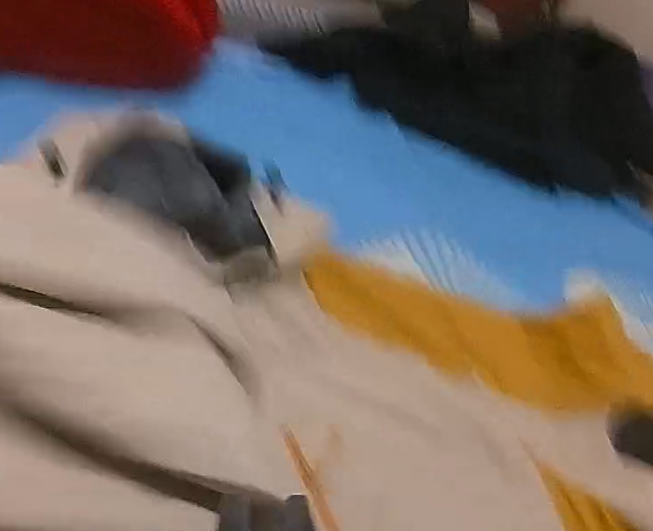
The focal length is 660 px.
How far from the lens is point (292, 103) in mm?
881

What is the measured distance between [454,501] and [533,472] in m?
0.09

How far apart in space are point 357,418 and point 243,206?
17.3 centimetres

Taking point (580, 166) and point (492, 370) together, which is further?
point (580, 166)

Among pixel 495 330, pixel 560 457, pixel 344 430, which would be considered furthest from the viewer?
pixel 495 330

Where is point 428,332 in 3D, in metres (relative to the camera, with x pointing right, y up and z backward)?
(0.081, -0.052, -0.517)

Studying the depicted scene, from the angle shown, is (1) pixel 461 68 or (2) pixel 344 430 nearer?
(2) pixel 344 430

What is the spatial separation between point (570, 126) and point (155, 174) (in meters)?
0.74

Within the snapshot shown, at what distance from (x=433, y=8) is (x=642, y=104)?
400 mm

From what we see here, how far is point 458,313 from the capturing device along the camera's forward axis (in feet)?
1.84

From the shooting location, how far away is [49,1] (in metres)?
0.61

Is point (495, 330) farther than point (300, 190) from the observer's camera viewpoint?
No

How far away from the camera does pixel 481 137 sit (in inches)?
36.79

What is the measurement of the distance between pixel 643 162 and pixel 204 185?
33.17 inches

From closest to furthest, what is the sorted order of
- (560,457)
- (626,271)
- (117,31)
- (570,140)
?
1. (560,457)
2. (117,31)
3. (626,271)
4. (570,140)

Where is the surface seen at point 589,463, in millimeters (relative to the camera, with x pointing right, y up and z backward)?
(206, -146, -462)

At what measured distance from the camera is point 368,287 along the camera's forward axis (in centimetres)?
53.2

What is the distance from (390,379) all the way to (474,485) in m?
0.10

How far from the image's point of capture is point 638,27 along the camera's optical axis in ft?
5.08

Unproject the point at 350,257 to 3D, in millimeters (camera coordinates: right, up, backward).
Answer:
(21, 7, -564)

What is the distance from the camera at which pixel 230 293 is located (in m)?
0.45

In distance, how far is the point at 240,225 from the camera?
1.519 ft

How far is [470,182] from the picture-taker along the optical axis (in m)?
0.87
